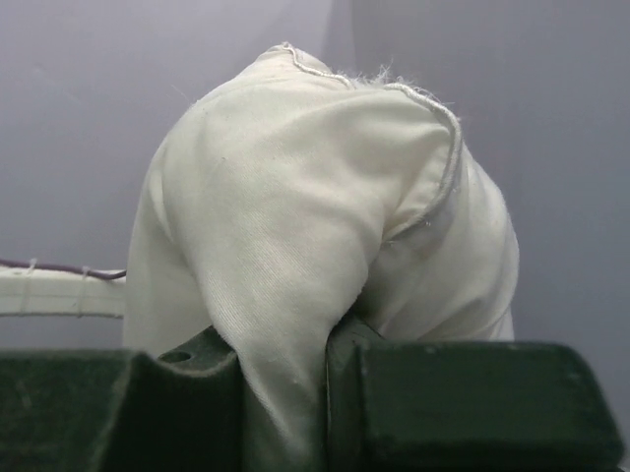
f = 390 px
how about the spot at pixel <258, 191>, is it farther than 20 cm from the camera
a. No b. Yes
a
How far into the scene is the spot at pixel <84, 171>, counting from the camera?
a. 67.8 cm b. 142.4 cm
a
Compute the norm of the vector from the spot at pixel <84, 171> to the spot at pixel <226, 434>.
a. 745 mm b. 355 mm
a
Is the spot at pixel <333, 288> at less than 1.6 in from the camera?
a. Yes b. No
b
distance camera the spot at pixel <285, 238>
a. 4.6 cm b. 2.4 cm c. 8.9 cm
c
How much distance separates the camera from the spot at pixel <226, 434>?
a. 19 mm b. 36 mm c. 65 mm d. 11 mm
c
